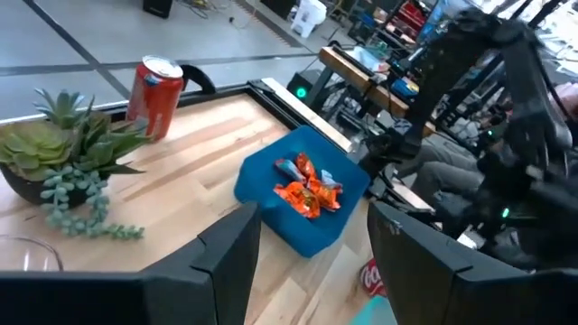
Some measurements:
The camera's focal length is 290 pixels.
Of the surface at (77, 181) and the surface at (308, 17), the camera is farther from the surface at (308, 17).
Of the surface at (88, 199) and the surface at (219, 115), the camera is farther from the surface at (219, 115).
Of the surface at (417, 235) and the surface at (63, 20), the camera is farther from the surface at (63, 20).
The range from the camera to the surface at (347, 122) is 2.730 meters.
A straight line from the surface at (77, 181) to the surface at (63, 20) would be 2.569 meters long.
